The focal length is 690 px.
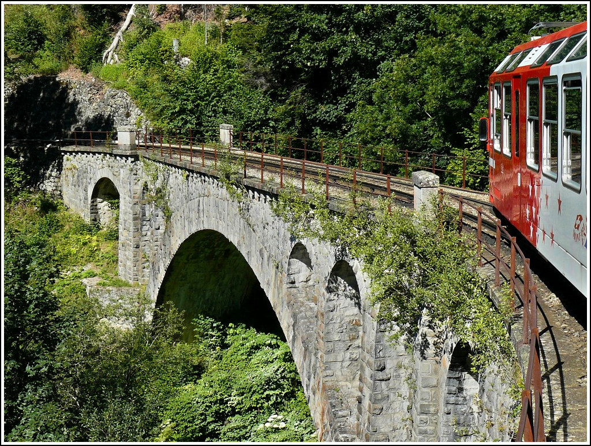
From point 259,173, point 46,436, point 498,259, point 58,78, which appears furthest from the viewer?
point 58,78

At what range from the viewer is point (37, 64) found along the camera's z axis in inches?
1681

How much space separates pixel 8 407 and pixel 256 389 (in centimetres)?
650

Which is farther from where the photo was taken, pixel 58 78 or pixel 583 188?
pixel 58 78

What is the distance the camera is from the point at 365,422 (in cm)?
1135

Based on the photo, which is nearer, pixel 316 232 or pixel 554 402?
pixel 554 402

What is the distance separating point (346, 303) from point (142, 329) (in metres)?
10.6

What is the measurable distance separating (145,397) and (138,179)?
9659 mm

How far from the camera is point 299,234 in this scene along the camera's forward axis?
507 inches

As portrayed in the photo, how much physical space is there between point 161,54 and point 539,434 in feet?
130

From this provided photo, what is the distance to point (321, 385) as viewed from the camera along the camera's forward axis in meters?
13.3

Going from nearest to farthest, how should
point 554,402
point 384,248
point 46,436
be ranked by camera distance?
point 554,402, point 384,248, point 46,436

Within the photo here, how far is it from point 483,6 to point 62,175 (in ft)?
75.4

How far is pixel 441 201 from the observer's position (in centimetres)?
970

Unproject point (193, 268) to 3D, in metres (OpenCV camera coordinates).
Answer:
(-3.43, 1.54, 23.22)

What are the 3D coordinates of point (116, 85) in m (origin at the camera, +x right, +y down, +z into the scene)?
(-10.28, -7.87, 39.62)

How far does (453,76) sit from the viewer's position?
20.7 metres

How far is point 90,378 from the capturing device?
56.5ft

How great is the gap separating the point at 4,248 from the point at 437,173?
535 inches

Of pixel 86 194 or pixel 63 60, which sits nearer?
pixel 86 194

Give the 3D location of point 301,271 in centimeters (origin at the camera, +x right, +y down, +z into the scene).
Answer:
(12, 99, 1417)

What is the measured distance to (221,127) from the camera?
26891 mm

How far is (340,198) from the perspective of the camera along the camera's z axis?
1188cm
